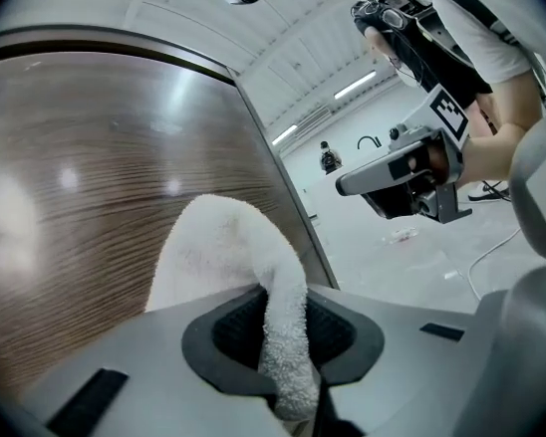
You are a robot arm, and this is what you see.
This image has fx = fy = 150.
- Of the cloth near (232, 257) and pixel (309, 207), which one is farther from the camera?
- pixel (309, 207)
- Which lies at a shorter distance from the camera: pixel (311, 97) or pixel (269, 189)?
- pixel (269, 189)
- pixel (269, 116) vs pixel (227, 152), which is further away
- pixel (269, 116)
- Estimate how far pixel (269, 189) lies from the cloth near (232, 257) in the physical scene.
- 0.4 feet
